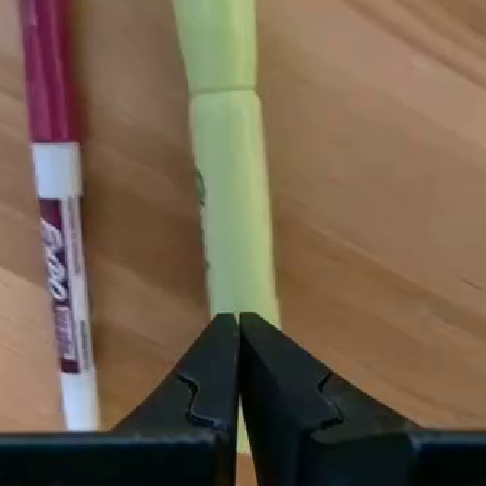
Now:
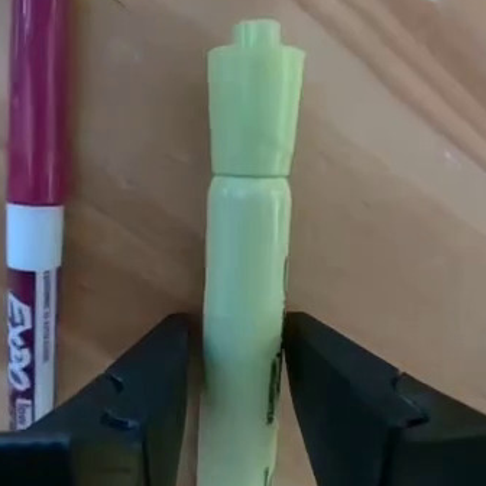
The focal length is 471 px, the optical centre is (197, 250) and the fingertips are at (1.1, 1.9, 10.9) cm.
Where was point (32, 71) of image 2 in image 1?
[37, 18]
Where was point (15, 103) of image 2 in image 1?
[28, 56]
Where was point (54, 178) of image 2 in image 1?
[66, 116]
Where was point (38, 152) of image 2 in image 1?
[50, 94]
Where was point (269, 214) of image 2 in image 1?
[240, 123]
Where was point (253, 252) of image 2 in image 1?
[236, 163]
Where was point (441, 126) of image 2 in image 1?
[407, 35]
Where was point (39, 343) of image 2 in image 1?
[70, 259]
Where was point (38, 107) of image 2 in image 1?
[44, 51]
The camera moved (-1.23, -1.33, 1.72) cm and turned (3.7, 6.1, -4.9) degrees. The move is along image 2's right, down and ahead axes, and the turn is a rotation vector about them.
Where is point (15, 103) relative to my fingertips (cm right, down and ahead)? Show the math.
Same point in image 1: (28, 56)
Lens distortion: small
Corrected for the turn = (28, 56) rotated by (-3.7, -6.1, 4.9) degrees = (-9, 67)
Parallax in y = 67 − 103 = -36 px
Pixels from centre = 67 − 250 = -183 px
Depth = (focal length × move down − pixels from centre × move ahead) ÷ parallax = (471 × (-1.33) − (-183) × 1.72) ÷ (-36) = (-626.43 − (-314.76)) ÷ (-36) = -311.67 ÷ (-36) = 8.7 cm
Right of the camera = (x − centre x) × depth ÷ focal length = (15 − 197) × 8.7 ÷ 471 = -3.4 cm
Down from the camera = (y − centre y) × depth ÷ focal length = (103 − 250) × 8.7 ÷ 471 = -2.7 cm
From the fingertips = (right, down, depth) − fingertips = (-3.4, -2.7, 8.7) − (1.1, 1.9, 10.9) = (-4.5, -4.6, -2.2) cm
Is that point where the fingertips would close? no
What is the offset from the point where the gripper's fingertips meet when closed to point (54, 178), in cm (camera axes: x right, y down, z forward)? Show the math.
Same point in image 1: (66, 116)
Lens distortion: small
Corrected for the turn = (66, 116) rotated by (-3.7, -6.1, 4.9) degrees = (24, 131)
Parallax in y = 131 − 178 = -47 px
Pixels from centre = 131 − 250 = -119 px
Depth = (focal length × move down − pixels from centre × move ahead) ÷ parallax = (471 × (-1.33) − (-119) × 1.72) ÷ (-47) = (-626.43 − (-204.68)) ÷ (-47) = -421.75 ÷ (-47) = 9.0 cm
Right of the camera = (x − centre x) × depth ÷ focal length = (54 − 197) × 9.0 ÷ 471 = -2.7 cm
Down from the camera = (y − centre y) × depth ÷ focal length = (178 − 250) × 9.0 ÷ 471 = -1.4 cm
From the fingertips = (right, down, depth) − fingertips = (-2.7, -1.4, 9.0) − (1.1, 1.9, 10.9) = (-3.8, -3.3, -1.9) cm
Is that point where the fingertips would close? no
